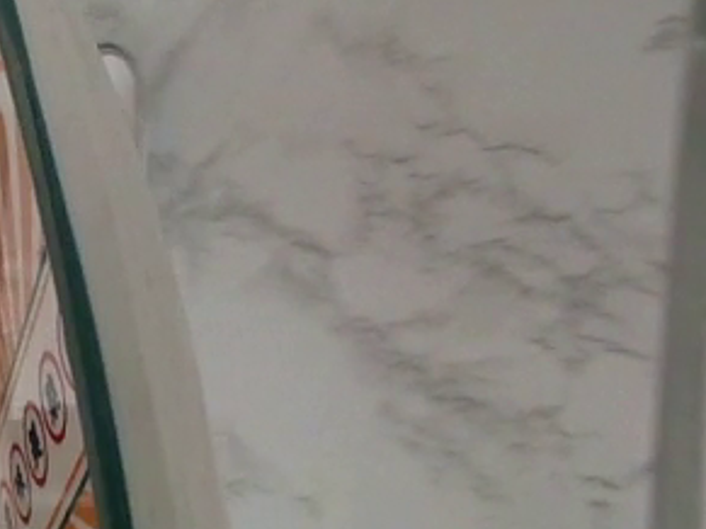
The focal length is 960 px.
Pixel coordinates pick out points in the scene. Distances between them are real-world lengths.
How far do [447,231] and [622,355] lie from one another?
9.3cm

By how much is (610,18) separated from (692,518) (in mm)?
170

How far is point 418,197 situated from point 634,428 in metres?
0.135

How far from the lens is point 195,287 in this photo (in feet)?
1.697

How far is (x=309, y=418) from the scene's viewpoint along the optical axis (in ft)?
1.394

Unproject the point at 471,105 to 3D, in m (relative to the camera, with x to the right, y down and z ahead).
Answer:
(0.046, -0.064, 0.390)

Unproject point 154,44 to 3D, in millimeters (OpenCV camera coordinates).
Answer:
(-133, -147, 622)

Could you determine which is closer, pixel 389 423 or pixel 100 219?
pixel 100 219

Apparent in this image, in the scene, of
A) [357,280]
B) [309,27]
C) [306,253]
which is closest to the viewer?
[357,280]

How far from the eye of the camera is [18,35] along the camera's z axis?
0.063 metres

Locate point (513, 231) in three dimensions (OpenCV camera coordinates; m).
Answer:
(0.058, -0.012, 0.362)

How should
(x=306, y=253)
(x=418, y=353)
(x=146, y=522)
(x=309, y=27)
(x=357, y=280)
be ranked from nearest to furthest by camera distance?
1. (x=146, y=522)
2. (x=418, y=353)
3. (x=357, y=280)
4. (x=306, y=253)
5. (x=309, y=27)

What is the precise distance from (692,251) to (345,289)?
15.9cm

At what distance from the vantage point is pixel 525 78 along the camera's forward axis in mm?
373

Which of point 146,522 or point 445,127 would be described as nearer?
point 146,522

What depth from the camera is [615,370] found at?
12.57 inches

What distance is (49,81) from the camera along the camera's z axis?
62mm

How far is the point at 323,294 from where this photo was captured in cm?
43.5

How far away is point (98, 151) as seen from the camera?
0.061 m

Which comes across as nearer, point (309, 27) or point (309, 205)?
point (309, 205)

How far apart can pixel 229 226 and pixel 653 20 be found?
0.807 ft

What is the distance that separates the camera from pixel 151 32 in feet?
2.062

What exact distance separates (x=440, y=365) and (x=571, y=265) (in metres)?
0.066
